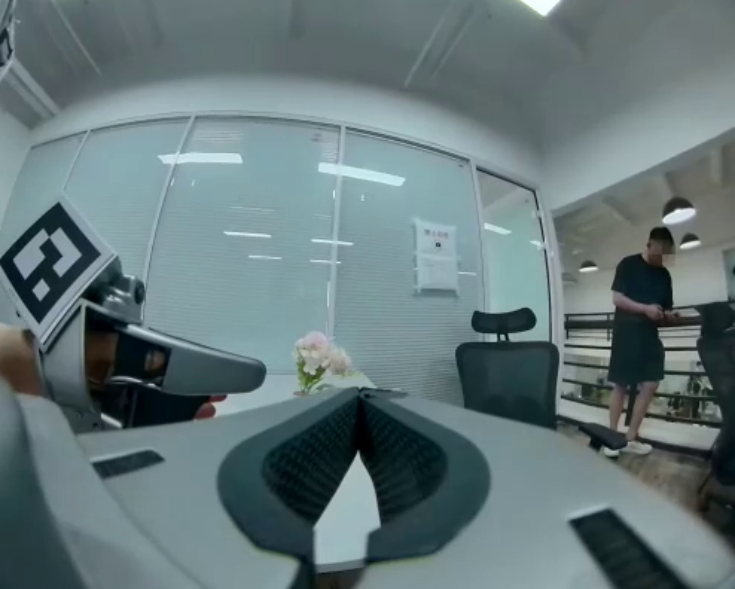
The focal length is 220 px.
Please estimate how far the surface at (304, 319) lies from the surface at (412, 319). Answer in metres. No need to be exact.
About 0.66 metres.
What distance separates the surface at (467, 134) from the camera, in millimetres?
About 1686 millimetres.
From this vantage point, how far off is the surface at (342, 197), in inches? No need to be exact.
About 52 inches.
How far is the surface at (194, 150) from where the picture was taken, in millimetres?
About 1077 millimetres.
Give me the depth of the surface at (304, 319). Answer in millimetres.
About 1218 millimetres.
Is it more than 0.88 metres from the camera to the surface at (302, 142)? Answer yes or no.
Yes.
